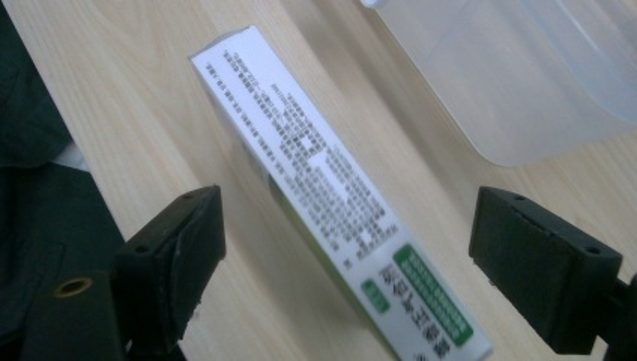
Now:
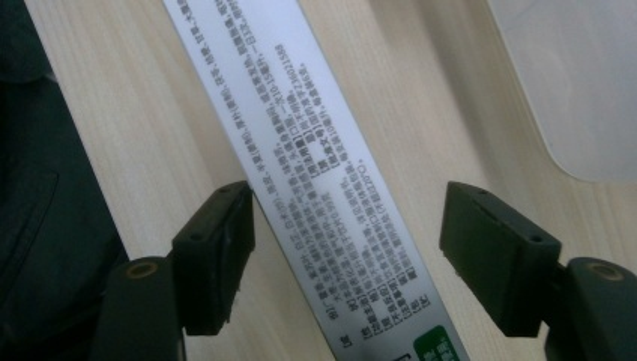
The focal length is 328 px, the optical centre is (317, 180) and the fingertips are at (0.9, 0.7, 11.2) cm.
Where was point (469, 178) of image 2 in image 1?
[422, 179]
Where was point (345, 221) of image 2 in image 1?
[332, 183]
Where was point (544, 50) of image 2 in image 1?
[453, 77]
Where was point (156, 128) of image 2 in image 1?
[167, 178]
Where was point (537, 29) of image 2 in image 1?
[443, 64]
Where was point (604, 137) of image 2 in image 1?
[509, 130]
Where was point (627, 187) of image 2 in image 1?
[540, 167]
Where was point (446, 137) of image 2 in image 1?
[398, 150]
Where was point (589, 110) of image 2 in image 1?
[494, 113]
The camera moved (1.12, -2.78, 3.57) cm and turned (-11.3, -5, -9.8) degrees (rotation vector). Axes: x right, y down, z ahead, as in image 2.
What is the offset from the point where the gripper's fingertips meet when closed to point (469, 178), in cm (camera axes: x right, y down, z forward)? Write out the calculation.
Match in image 1: (422, 179)
Lens distortion: small
Corrected for the turn = (422, 179) rotated by (11.3, 5, 9.8) degrees = (461, 134)
Parallax in y = 134 − 178 = -44 px
Pixels from centre = 134 − 180 = -46 px
Depth = (focal length × move down − pixels from centre × move ahead) / parallax = (328 × (-2.78) − (-46) × 3.57) / (-44) = (-911.84 − (-164.22)) / (-44) = -747.62 / (-44) = 17.0 cm
Right of the camera = (x − centre x) × depth / focal length = (469 − 317) × 17.0 / 328 = 7.9 cm
Down from the camera = (y − centre y) × depth / focal length = (178 − 180) × 17.0 / 328 = -0.1 cm
From the fingertips = (right, down, depth) − fingertips = (7.9, -0.1, 17.0) − (0.9, 0.7, 11.2) = (7.0, -0.8, 5.8) cm
Between the fingers? no
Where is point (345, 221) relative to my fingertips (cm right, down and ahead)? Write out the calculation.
Match in image 1: (332, 183)
Lens distortion: small
Corrected for the turn = (332, 183) rotated by (11.3, 5, 9.8) degrees = (366, 123)
Parallax in y = 123 − 221 = -98 px
Pixels from centre = 123 − 180 = -57 px
Depth = (focal length × move down − pixels from centre × move ahead) / parallax = (328 × (-2.78) − (-57) × 3.57) / (-98) = (-911.84 − (-203.49)) / (-98) = -708.35 / (-98) = 7.2 cm
Right of the camera = (x − centre x) × depth / focal length = (345 − 317) × 7.2 / 328 = 0.6 cm
Down from the camera = (y − centre y) × depth / focal length = (221 − 180) × 7.2 / 328 = 0.9 cm
From the fingertips = (right, down, depth) − fingertips = (0.6, 0.9, 7.2) − (0.9, 0.7, 11.2) = (-0.3, 0.2, -4.0) cm
Between the fingers? maybe
